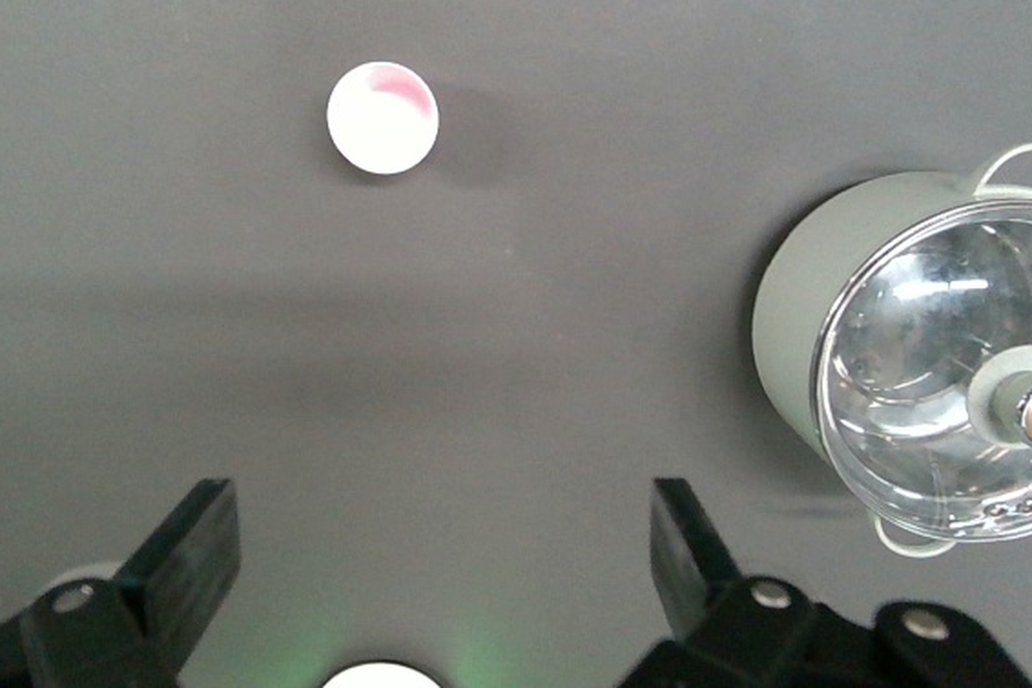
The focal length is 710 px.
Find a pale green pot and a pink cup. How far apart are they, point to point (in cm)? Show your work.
Pale green pot: pixel (792, 309), depth ~ 52.1 cm
Pink cup: pixel (383, 117), depth ~ 56.0 cm
Offset in the image plane ~ 34.1 cm
Depth offset = 56.0 - 52.1 = 3.9 cm
Straight-line distance = sqrt(offset in the image plane**2 + depth offset**2) = sqrt(34.1**2 + 3.9**2) = 34.3 cm
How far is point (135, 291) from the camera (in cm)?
60.9
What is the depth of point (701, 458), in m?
0.637
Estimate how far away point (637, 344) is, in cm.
61.3
